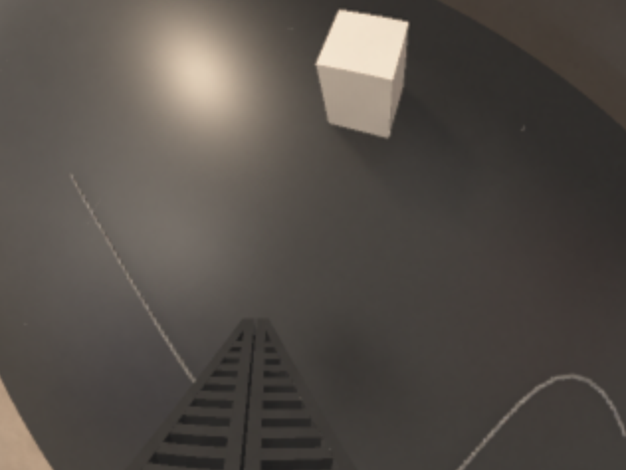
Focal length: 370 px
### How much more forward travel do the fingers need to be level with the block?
10.6 cm

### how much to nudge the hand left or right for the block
Right 6.0 cm

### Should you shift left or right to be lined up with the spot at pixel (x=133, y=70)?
Left

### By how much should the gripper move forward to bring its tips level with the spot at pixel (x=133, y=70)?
26.9 cm

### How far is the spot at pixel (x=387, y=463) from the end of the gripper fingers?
16.5 cm

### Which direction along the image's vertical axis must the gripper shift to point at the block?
Up

